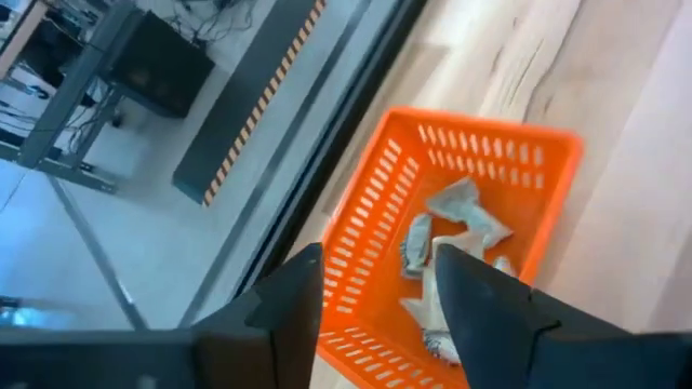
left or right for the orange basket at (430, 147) Right
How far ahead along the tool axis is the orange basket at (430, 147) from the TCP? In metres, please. 0.13 m
